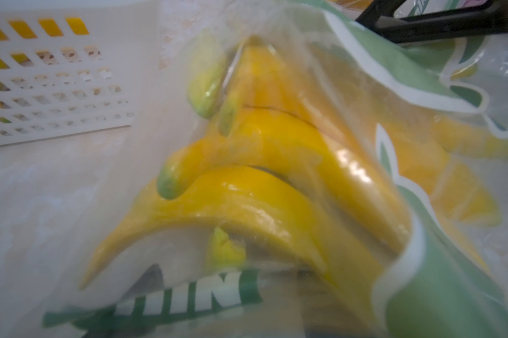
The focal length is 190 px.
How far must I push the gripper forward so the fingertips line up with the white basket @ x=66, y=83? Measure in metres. 0.056 m.
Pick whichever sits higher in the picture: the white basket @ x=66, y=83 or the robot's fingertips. The white basket @ x=66, y=83.
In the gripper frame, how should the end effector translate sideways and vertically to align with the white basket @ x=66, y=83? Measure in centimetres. 9.4 cm to the left, then 7.8 cm up.
